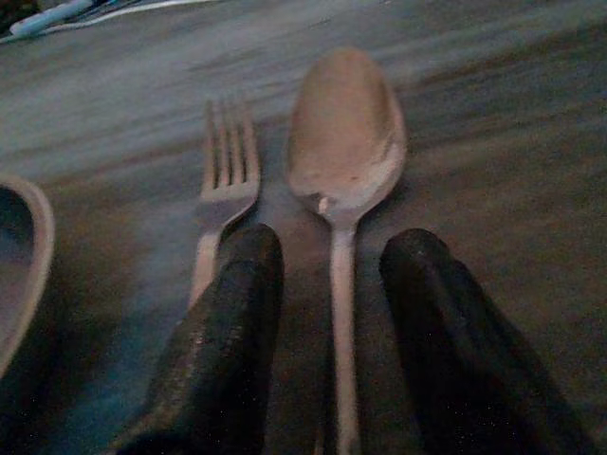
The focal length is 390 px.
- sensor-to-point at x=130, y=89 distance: 9.2in
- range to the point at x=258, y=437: 3.1in
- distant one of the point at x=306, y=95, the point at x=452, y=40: the point at x=452, y=40
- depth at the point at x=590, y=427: 2.7in
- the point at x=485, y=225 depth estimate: 4.0in
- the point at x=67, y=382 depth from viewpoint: 3.9in
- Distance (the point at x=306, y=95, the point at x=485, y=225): 3.1in
